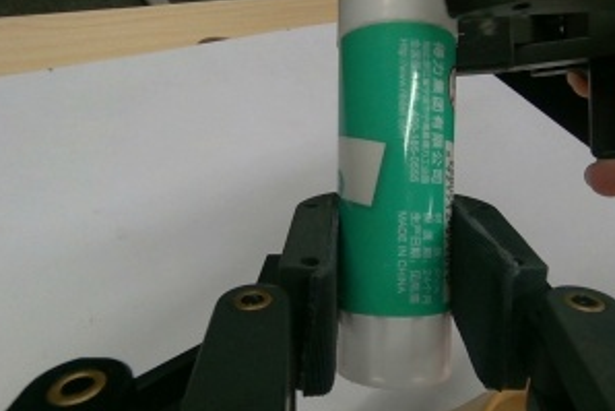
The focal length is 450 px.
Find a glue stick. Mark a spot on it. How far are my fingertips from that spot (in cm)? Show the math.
Where the fingertips would meet: pixel (401, 237), depth ≈ 11.2 cm
Glue stick: pixel (395, 21), depth ≈ 8.0 cm
Ahead = object depth - fingertip depth = 8.0 - 11.2 = -3.2 cm
Right of the fingertips ≈ -0.4 cm
Down from the fingertips ≈ -3.9 cm
Distance = √(ahead² + right² + down²) = √((-3.2)² + (-0.4)² + (-3.9)²) = 5.1 cm
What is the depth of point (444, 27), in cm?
8.4
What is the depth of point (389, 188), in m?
0.082
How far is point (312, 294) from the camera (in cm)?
6.7
